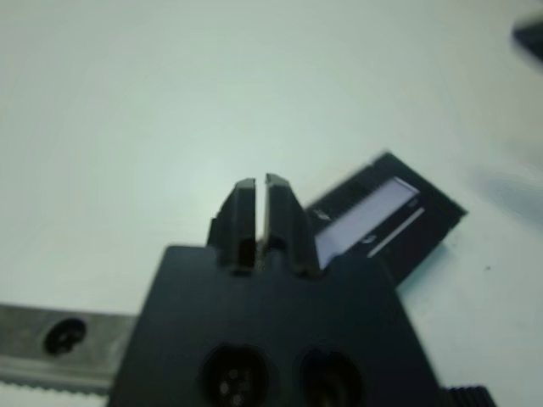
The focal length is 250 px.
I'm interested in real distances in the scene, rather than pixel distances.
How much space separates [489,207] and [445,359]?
0.350 feet

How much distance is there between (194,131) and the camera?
0.203 meters

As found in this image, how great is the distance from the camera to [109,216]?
160 millimetres

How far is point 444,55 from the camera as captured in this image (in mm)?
262

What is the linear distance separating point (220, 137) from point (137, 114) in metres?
0.076

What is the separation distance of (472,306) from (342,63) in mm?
238

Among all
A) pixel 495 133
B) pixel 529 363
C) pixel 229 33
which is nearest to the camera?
pixel 529 363

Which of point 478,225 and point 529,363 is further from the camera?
point 478,225

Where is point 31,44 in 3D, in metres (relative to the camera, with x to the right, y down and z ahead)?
(-0.255, -0.181, 0.269)

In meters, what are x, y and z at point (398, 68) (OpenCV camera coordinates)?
(0.140, -0.138, 0.250)

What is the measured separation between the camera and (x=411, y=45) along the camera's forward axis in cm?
27.2

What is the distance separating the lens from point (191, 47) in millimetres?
269

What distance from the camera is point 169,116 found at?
0.212 m

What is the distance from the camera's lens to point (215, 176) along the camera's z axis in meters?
0.180

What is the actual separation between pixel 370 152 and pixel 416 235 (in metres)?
0.084

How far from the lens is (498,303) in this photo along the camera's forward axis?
13.1 cm

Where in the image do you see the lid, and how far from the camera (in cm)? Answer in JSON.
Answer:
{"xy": [385, 216], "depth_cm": 13.5}

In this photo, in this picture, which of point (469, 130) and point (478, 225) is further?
point (469, 130)
